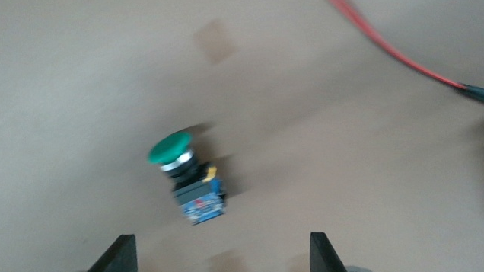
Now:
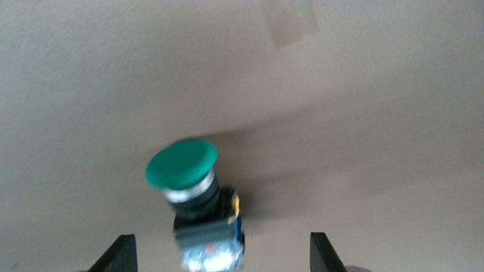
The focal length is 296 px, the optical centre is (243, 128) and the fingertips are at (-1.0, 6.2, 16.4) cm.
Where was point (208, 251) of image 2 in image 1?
[198, 204]
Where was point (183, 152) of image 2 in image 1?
[168, 140]
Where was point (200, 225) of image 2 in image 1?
[189, 185]
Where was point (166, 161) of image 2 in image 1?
[158, 148]
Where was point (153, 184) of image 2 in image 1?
[153, 163]
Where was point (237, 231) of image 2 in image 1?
[217, 188]
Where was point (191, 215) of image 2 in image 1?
[181, 180]
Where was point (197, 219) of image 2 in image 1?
[186, 182]
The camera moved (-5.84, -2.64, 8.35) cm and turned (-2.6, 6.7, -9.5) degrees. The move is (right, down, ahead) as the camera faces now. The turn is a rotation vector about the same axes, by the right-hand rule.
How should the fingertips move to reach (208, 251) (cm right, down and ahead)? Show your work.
Same point in image 1: (198, 204)
Lens distortion: small
With the camera's turn undone = (198, 204) rotated by (2.6, -6.7, 9.5) degrees = (151, 180)
Shift in y = 180 - 251 = -71 px
Pixels from centre = 180 - 128 = 52 px
Depth = (focal length × move down - pixels from centre × move ahead) / shift = (296 × (-2.64) - 52 × 8.35) / (-71) = (-781.44 - 434.2) / (-71) = -1215.64 / (-71) = 17.1 cm
Right of the camera = (x - centre x) × depth / focal length = (208 - 243) × 17.1 / 296 = -2.0 cm
Down from the camera = (y - centre y) × depth / focal length = (251 - 128) × 17.1 / 296 = 7.1 cm
From the fingertips = (right, down, depth) - fingertips = (-2.0, 7.1, 17.1) - (-1.0, 6.2, 16.4) = (-1.0, 0.9, 0.7) cm
If I closed now, would that point be between the fingertips? maybe
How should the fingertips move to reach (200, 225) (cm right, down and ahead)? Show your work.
Same point in image 1: (189, 185)
Lens distortion: small
With the camera's turn undone = (189, 185) rotated by (2.6, -6.7, 9.5) degrees = (145, 160)
Shift in y = 160 - 225 = -65 px
Pixels from centre = 160 - 128 = 32 px
Depth = (focal length × move down - pixels from centre × move ahead) / shift = (296 × (-2.64) - 32 × 8.35) / (-65) = (-781.44 - 267.2) / (-65) = -1048.64 / (-65) = 16.1 cm
Right of the camera = (x - centre x) × depth / focal length = (200 - 243) × 16.1 / 296 = -2.3 cm
Down from the camera = (y - centre y) × depth / focal length = (225 - 128) × 16.1 / 296 = 5.3 cm
From the fingertips = (right, down, depth) - fingertips = (-2.3, 5.3, 16.1) - (-1.0, 6.2, 16.4) = (-1.3, -0.9, -0.3) cm
If I closed now, would that point be between the fingertips? yes
